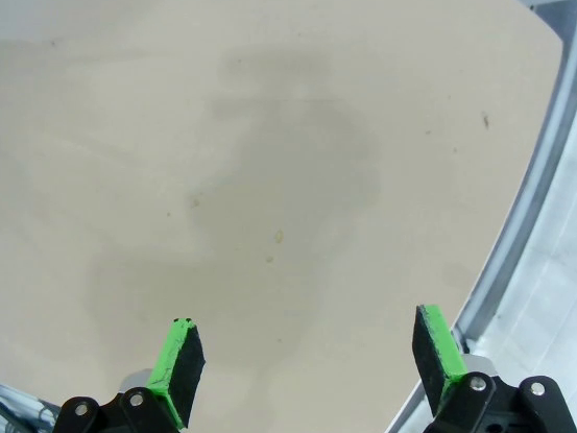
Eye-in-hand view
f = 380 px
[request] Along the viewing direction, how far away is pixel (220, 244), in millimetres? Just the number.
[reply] 324
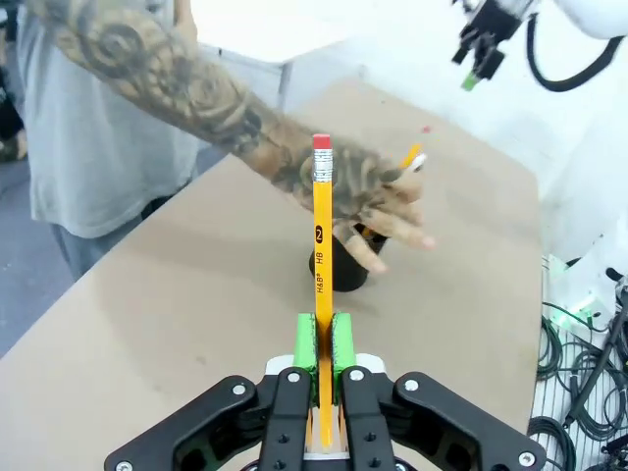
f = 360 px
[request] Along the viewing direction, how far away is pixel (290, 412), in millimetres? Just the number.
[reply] 86
